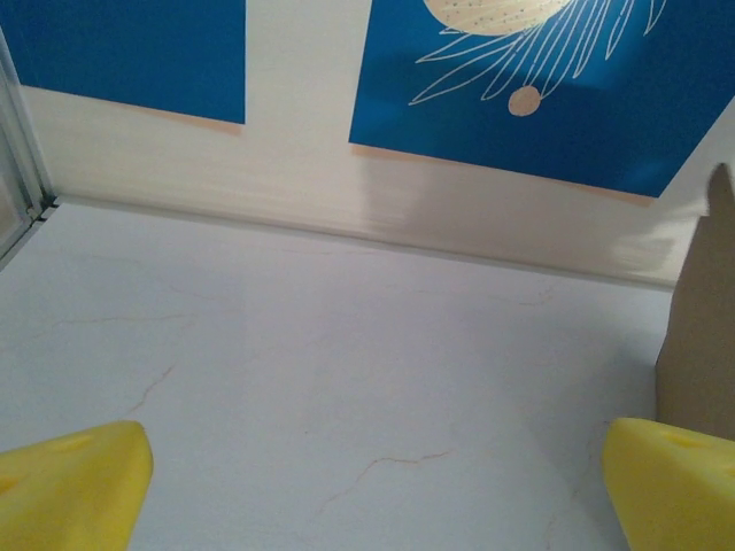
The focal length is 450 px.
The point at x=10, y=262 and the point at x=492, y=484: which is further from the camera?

point at x=10, y=262

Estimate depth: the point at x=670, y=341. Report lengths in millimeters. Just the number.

473

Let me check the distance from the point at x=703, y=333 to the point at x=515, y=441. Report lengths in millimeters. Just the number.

195

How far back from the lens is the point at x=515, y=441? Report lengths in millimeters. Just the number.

437

